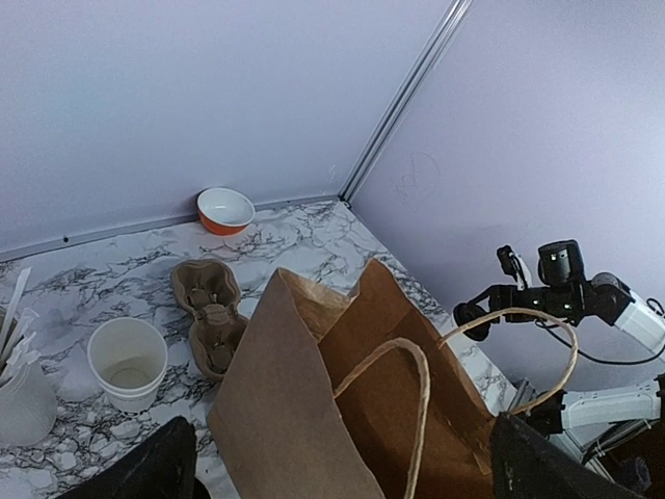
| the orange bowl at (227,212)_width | 11 cm |
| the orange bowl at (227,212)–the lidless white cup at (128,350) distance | 39 cm |
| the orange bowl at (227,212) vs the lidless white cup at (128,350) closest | the lidless white cup |
